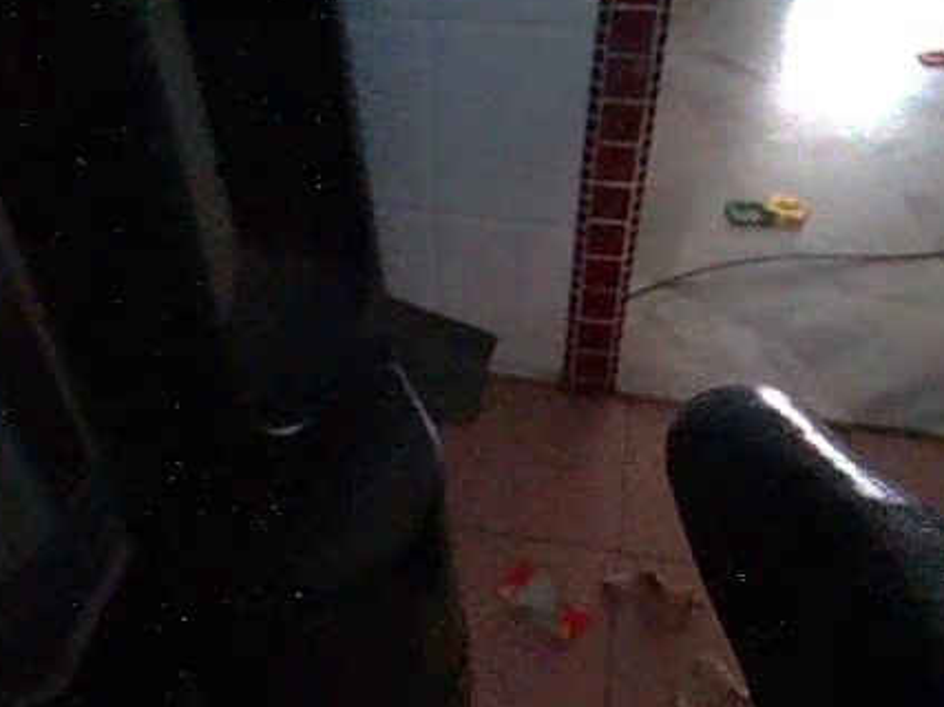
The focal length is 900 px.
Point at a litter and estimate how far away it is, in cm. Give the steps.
Pixel: (529, 586)
Edge pixels: (510, 570), (577, 637)
Apparent size = √((577 - 510)² + (637 - 570)²) = 95 px
Real size ≈ 10.6 cm
Depth = focal length · real size / apparent size = 900 · 10.6 / 95 = 100.4 cm
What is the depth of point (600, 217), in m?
1.074
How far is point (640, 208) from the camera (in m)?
1.062
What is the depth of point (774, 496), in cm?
8.4
